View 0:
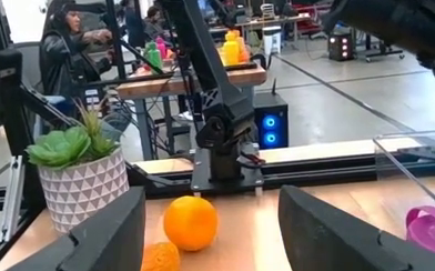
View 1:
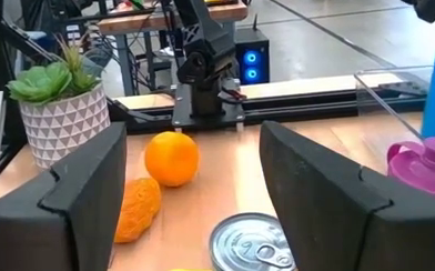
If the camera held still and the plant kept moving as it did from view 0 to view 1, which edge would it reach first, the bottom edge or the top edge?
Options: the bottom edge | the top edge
the top edge
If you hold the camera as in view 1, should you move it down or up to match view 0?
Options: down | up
up
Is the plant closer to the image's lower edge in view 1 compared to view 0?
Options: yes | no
no
